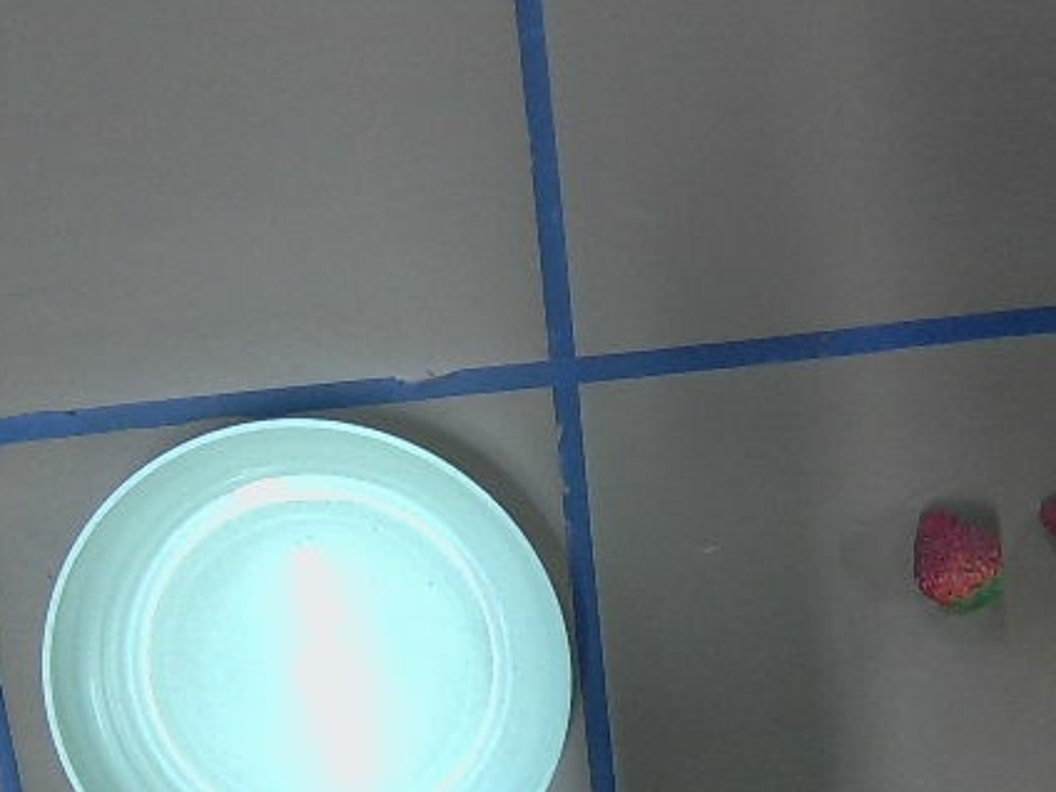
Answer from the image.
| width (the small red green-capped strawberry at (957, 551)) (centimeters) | 3.0 |
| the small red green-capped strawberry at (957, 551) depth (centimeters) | 43.1 |
